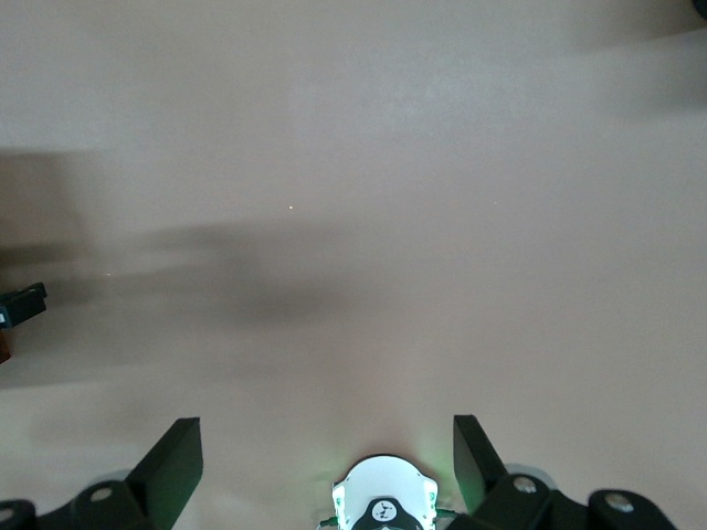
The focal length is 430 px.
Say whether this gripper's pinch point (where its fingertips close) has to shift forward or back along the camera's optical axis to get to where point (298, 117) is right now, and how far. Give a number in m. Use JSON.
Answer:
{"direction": "forward", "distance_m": 0.443}

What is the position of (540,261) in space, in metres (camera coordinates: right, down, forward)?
(0.282, -0.009, 0.651)

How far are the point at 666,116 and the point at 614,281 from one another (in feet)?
0.80

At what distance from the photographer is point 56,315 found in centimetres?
70.3

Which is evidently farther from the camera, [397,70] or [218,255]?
[218,255]

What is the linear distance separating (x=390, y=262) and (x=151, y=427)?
520 millimetres

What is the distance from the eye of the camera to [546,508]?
9.6 centimetres

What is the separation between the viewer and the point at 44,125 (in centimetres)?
62.0

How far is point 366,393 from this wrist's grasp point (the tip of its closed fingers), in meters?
0.58

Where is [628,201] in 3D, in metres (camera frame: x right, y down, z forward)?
(0.399, -0.096, 0.623)

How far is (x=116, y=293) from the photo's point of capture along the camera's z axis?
68.9cm

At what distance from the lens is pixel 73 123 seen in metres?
0.62

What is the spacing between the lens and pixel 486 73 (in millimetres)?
584

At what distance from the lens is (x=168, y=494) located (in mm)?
123

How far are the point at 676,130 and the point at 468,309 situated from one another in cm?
38.4

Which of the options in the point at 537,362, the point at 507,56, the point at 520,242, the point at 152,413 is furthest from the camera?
the point at 152,413

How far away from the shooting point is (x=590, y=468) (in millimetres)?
749

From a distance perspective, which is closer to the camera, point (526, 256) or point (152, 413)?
point (526, 256)

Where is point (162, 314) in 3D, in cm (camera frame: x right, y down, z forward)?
(-31.6, 7.8, 69.6)

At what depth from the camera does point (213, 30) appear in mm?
579

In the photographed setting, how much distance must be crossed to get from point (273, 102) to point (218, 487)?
0.68 metres

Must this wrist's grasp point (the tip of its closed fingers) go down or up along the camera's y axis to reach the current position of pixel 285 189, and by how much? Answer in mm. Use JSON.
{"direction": "up", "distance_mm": 175}

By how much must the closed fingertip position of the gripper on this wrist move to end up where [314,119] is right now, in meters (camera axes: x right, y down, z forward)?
(-0.049, -0.269, 0.444)

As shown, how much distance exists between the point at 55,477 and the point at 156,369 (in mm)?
321

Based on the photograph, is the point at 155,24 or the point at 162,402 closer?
the point at 155,24

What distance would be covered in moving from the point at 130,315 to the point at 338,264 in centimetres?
35.5

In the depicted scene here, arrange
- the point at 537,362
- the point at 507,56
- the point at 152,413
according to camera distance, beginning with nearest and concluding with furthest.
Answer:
the point at 507,56, the point at 537,362, the point at 152,413
